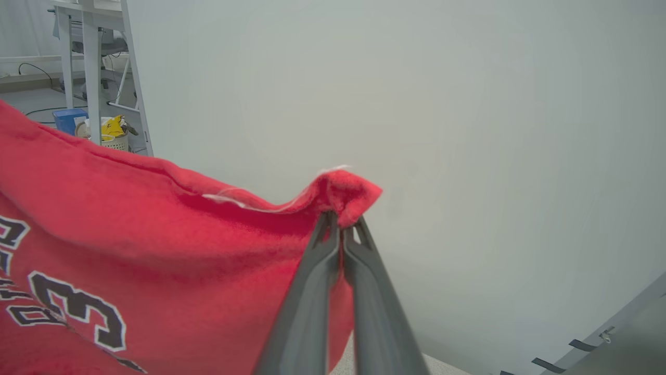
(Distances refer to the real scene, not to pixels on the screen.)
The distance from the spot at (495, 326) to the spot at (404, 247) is 26.2 cm.
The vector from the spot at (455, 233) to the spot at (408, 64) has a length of 32.0 cm.
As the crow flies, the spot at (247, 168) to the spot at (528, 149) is 57.6 cm.
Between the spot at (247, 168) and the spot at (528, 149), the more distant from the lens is the spot at (247, 168).
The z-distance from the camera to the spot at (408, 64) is 40.2 cm.
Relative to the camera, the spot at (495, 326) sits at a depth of 54.0 cm.
